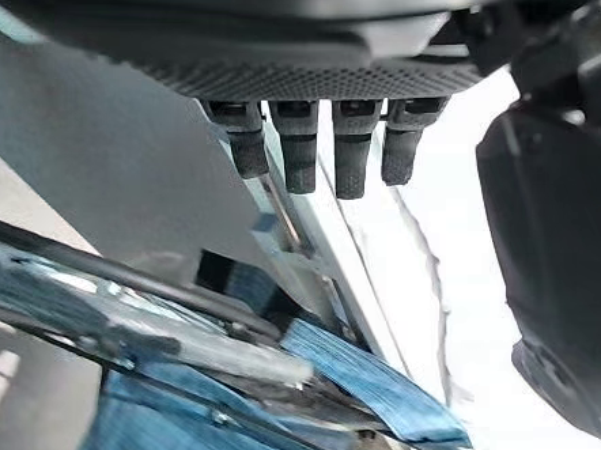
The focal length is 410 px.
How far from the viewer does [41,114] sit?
588mm

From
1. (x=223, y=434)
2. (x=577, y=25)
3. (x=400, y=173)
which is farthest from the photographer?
(x=223, y=434)

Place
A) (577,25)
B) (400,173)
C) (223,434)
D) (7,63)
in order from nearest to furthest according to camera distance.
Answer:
1. (577,25)
2. (400,173)
3. (223,434)
4. (7,63)

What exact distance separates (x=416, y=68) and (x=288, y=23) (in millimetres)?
25

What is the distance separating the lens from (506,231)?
2.90 inches

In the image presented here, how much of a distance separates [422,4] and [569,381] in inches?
3.01

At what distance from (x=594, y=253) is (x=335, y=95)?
0.054m

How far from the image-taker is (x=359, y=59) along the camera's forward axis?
6.5 centimetres

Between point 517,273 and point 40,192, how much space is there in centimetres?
65.9

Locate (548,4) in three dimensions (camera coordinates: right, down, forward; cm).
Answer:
(3.1, -2.8, 5.1)

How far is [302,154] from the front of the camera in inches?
6.36

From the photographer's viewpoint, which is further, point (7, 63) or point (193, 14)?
point (7, 63)

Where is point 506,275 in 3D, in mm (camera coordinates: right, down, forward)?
(42, 10, 79)

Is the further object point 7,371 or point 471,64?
point 7,371

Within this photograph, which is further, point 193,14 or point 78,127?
point 78,127

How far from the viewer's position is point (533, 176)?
64 millimetres

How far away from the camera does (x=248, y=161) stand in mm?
159

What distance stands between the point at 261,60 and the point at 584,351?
77 millimetres

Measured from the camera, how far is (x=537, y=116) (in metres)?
0.060

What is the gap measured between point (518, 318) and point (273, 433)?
0.719 feet

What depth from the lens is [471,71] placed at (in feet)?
0.229

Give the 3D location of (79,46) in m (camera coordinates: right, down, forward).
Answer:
(-0.031, -0.025, 0.061)

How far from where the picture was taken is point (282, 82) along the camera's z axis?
74 millimetres
